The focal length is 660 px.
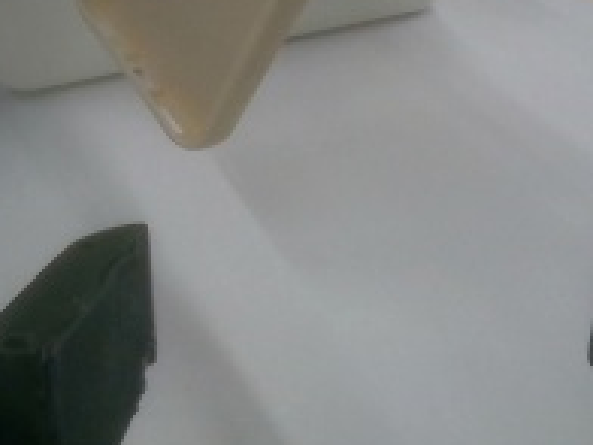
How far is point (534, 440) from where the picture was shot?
0.669 ft

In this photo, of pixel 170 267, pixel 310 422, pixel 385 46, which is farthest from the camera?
pixel 385 46

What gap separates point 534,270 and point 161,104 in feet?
0.505

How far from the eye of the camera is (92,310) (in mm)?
78

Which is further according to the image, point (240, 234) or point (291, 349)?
point (240, 234)

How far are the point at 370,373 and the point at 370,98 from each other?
164 mm

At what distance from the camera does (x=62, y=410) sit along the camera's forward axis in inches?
2.76

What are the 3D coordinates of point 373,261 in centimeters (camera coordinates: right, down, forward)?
(3.0, 1.5, 25.6)

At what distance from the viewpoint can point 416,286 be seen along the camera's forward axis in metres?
0.248

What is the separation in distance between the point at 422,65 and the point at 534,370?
19.7 centimetres

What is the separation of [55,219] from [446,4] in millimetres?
279

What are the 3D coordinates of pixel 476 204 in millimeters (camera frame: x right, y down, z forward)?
(78, -8, 283)

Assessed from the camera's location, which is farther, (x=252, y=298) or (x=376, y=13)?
(x=376, y=13)

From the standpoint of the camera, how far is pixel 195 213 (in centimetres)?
27.1

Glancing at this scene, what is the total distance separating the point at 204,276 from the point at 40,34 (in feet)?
0.485

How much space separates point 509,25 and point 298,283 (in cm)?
24.9

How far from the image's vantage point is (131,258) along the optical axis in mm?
92

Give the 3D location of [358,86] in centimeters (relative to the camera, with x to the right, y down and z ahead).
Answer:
(3.3, -7.2, 34.5)

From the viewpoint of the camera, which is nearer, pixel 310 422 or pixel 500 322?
pixel 310 422

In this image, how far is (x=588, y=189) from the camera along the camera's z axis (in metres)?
0.293

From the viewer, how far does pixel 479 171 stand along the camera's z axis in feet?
0.983

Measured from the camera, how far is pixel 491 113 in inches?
13.12

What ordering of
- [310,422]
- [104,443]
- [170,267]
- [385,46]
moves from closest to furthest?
[104,443]
[310,422]
[170,267]
[385,46]
